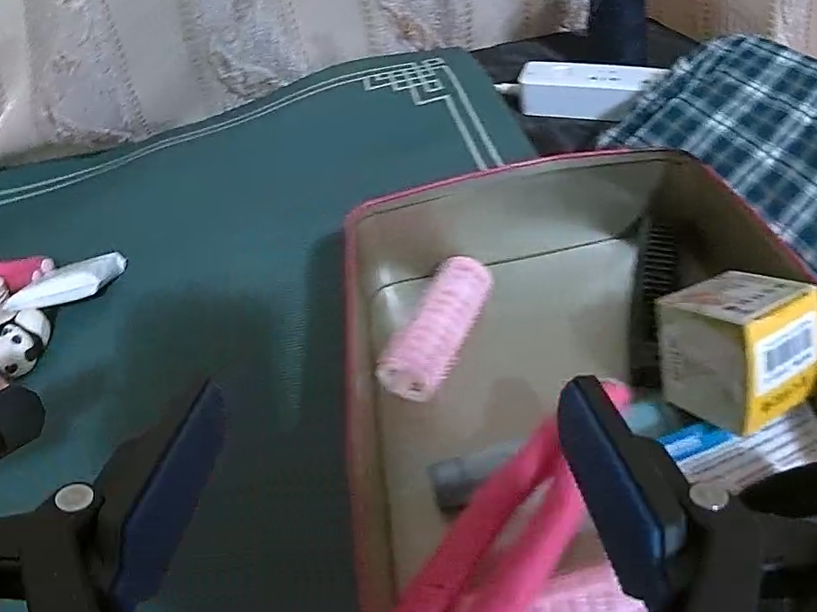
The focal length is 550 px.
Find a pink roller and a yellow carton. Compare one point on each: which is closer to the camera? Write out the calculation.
Pink roller: at (435, 336), depth ≈ 23.4 cm
Yellow carton: at (742, 348), depth ≈ 15.3 cm
Compare the depths: 15.3 < 23.4
Closer: yellow carton
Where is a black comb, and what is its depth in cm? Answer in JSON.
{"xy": [657, 275], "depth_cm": 24.3}
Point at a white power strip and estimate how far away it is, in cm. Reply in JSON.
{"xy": [581, 88], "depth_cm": 39.0}
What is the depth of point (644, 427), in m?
0.191
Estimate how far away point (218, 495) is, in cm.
21.8
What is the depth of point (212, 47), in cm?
46.1
